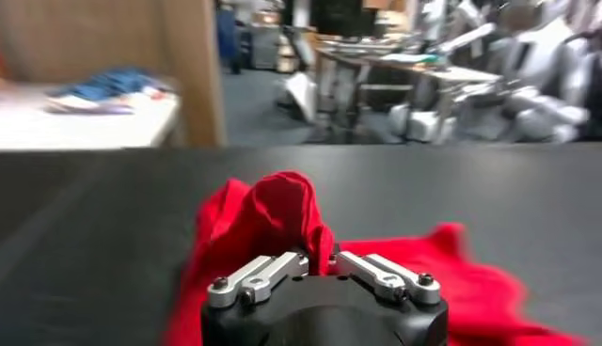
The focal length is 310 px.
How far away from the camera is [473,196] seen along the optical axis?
19.56 inches

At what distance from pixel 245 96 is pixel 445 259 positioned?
4.15 m

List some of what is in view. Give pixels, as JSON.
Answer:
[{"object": "red fabric", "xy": [273, 212]}]

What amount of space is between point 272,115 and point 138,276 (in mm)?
3275

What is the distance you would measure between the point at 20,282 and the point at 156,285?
0.430 ft

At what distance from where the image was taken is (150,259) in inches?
13.24

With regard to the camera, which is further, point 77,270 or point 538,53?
point 538,53

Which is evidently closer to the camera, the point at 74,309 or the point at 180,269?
the point at 74,309

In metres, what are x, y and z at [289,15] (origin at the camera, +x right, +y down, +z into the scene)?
(-0.114, -1.435, 2.788)

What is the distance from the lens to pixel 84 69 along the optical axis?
117.8 cm

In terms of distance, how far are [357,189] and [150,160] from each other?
369mm

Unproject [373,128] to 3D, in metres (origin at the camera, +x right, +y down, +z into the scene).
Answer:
(0.756, -0.478, 3.243)

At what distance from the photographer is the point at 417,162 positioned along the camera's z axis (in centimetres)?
60.3

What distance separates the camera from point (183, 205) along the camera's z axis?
0.44 meters

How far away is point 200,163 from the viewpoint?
552 mm

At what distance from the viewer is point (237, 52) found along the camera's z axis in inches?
247.69

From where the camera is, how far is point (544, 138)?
1792 millimetres

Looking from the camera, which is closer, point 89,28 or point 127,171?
point 127,171
